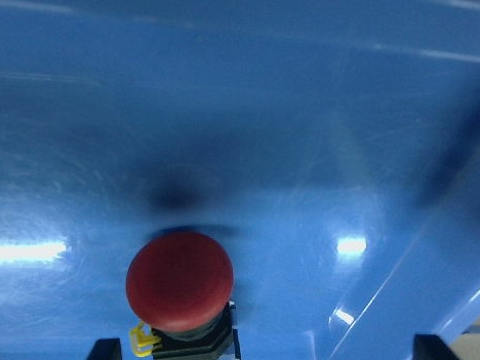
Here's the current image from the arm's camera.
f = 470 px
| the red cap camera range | 6 inches |
